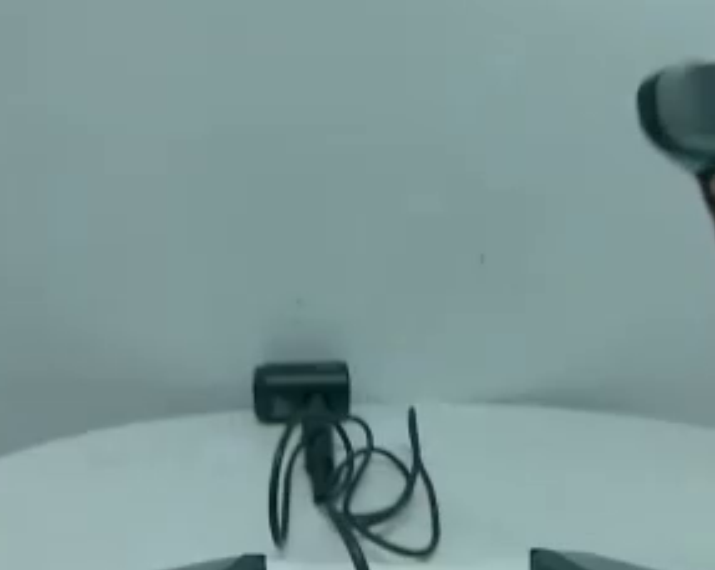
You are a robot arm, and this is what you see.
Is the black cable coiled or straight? Loosely coiled
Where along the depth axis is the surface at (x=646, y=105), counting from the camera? 9.3 centimetres
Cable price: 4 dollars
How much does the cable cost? The cable costs 4 dollars.
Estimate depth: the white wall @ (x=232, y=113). 47.7 centimetres
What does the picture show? A black device with a looped cable rests on a pale, curved-edged surface in front of a plain wall.
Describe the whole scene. A dark, cylinder-like device with a tangle of black cable sits near the back of a pale surface with a curved edge. Behind it is a plain, pale wall with a bluish-green tint. A blurry dark and grey object pokes in at the upper right, and dark tips show along the bottom edge.
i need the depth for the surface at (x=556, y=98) 48.9 centimetres
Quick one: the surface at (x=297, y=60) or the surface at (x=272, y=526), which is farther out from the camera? the surface at (x=297, y=60)
